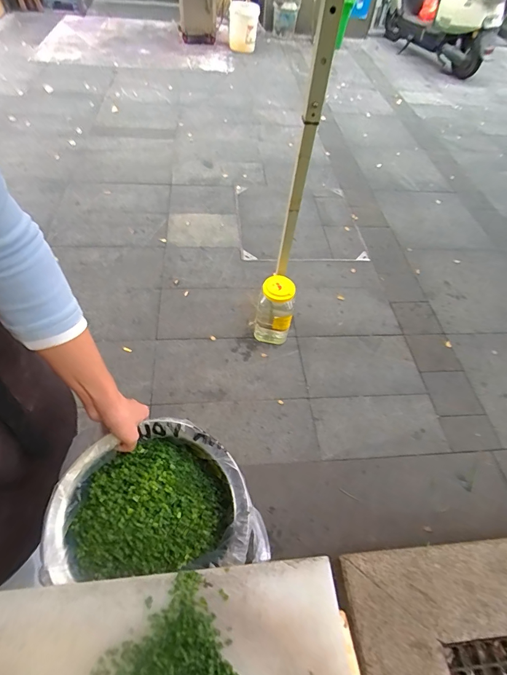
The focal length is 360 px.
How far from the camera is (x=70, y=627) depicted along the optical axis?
0.398 m

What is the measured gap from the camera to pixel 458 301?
5.373 feet

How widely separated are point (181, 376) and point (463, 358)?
1.148 metres

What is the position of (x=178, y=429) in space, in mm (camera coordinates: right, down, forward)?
(-109, 133, 526)

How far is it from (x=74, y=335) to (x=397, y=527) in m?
1.096

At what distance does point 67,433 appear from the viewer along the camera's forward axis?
63.8cm

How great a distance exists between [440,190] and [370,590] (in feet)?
7.040

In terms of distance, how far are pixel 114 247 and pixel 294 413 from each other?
119.3cm

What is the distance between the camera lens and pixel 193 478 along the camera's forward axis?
54.4cm

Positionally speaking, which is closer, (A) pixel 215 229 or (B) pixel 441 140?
(A) pixel 215 229

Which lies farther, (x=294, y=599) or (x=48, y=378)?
(x=48, y=378)

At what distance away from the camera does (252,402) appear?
1.330 meters

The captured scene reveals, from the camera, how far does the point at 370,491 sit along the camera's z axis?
45.78 inches

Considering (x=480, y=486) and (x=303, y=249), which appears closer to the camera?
(x=480, y=486)

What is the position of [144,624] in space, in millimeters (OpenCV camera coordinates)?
(-123, 322, 406)

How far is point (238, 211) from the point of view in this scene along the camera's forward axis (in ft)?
6.594

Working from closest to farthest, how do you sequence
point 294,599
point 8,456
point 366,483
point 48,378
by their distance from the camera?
point 294,599 < point 8,456 < point 48,378 < point 366,483

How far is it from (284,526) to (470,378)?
0.932 meters

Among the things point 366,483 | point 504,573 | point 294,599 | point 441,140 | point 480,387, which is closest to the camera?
point 294,599

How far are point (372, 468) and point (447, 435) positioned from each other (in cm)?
32.1

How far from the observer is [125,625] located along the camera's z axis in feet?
1.330

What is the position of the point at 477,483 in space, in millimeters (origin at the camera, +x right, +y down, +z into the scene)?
(742, 485, 1202)

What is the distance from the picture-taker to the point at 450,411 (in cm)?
134.6
